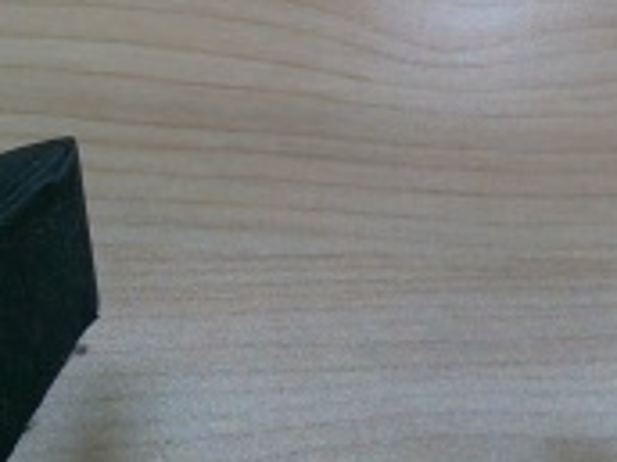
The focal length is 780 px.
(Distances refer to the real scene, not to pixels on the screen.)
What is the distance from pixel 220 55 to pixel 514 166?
0.060 meters

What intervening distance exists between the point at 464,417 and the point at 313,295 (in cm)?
2.9

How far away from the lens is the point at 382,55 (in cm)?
15.2

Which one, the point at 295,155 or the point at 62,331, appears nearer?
the point at 62,331

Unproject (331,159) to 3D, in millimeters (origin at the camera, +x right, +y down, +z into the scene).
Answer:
(4, -13, 139)

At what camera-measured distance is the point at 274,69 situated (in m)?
0.148

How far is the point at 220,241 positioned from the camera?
5.07 inches

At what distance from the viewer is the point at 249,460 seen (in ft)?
0.365

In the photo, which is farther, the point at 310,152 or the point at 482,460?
the point at 310,152

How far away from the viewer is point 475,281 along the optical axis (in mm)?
128

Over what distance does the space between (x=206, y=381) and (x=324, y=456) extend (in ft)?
0.066

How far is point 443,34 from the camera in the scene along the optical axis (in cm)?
15.7

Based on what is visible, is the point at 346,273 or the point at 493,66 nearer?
the point at 346,273

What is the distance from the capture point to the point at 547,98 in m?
0.150

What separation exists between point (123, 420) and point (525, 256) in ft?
0.224

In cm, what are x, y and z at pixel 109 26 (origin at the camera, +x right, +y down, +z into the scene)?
(-3.8, -3.9, 15.1)

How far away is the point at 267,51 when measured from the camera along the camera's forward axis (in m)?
0.151

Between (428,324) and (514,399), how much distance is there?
0.017m

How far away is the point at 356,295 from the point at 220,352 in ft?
0.075

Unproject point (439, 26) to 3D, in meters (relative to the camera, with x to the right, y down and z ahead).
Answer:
(0.027, -0.043, 0.158)

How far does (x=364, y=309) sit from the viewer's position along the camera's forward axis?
0.124 m

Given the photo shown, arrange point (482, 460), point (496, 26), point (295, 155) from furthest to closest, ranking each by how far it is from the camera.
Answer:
point (496, 26) → point (295, 155) → point (482, 460)

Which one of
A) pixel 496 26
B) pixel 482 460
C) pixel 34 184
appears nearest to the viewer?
pixel 34 184
